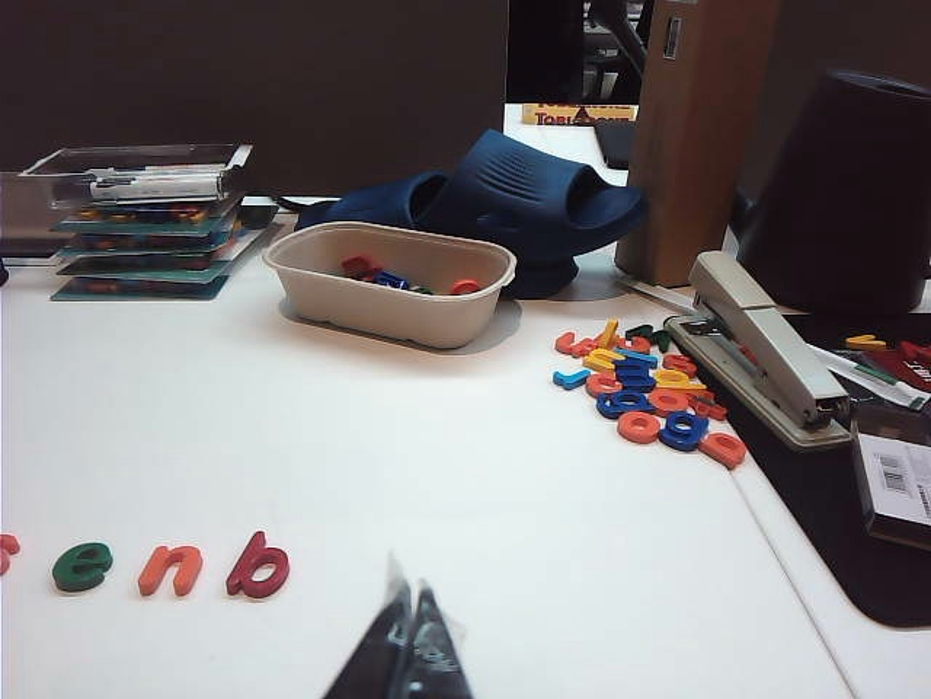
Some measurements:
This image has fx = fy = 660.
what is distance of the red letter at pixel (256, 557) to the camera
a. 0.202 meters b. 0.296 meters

b.

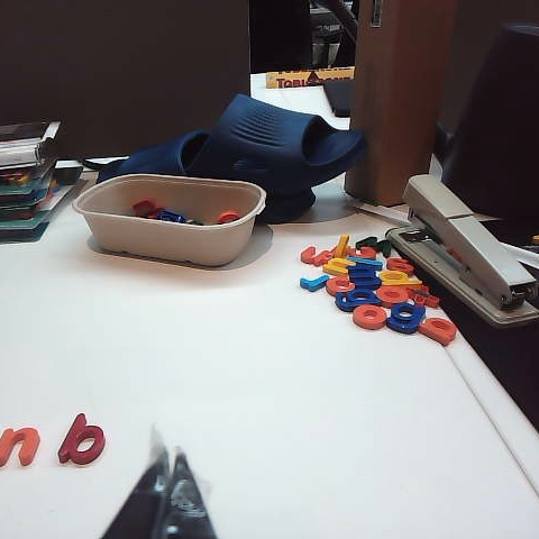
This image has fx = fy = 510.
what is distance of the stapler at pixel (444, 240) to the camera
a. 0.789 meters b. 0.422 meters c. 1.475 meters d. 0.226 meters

b.

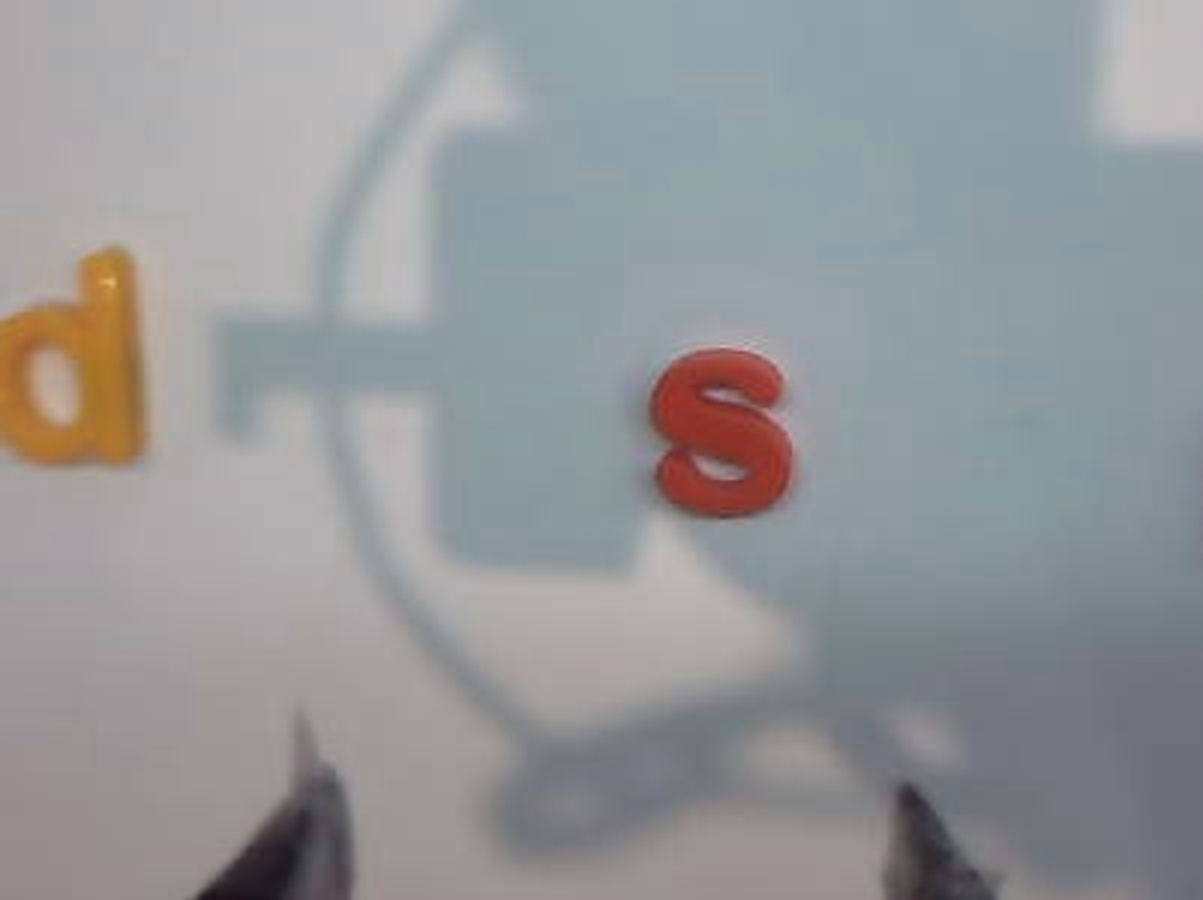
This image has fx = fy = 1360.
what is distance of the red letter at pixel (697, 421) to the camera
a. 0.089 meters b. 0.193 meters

b.

